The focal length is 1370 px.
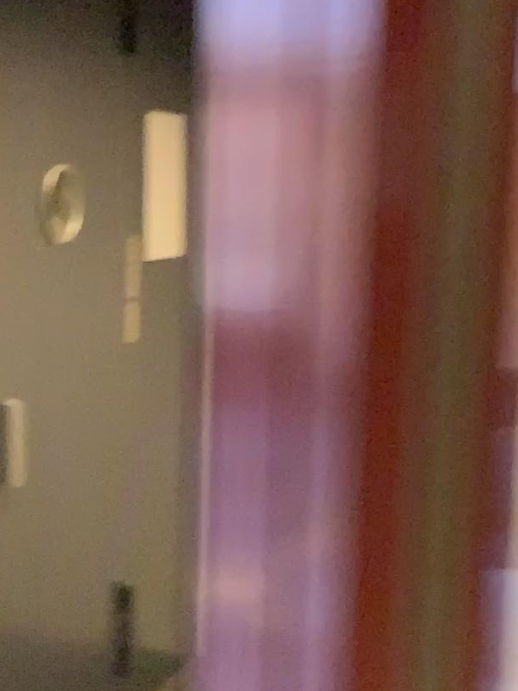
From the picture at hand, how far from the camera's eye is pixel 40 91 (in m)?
3.36

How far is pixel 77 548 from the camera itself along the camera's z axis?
3732 millimetres

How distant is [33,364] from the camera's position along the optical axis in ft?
11.2

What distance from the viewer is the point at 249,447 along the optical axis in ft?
0.97

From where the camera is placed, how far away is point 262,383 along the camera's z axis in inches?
11.4

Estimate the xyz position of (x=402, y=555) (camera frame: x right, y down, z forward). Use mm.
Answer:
(32, 47, 306)

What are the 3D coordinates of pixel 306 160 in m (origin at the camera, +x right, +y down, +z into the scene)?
(0.01, -0.04, 0.29)

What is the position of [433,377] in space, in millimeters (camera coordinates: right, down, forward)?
(38, 7, 299)

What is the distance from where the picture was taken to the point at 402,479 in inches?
11.9

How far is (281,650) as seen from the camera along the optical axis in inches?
11.9

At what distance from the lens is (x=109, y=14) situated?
12.2 ft

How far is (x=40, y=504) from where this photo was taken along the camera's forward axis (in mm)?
3483
